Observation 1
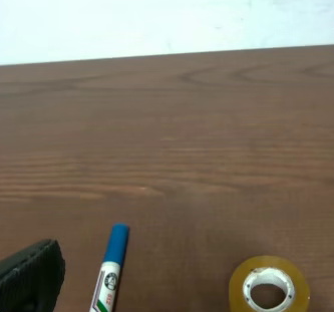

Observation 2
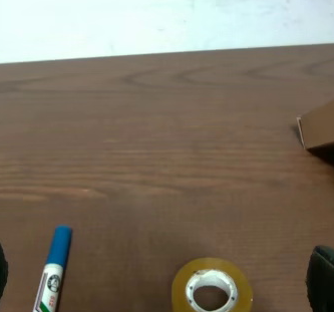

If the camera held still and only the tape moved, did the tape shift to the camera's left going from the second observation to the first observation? no
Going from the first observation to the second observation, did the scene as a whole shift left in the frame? yes
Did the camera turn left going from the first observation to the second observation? no
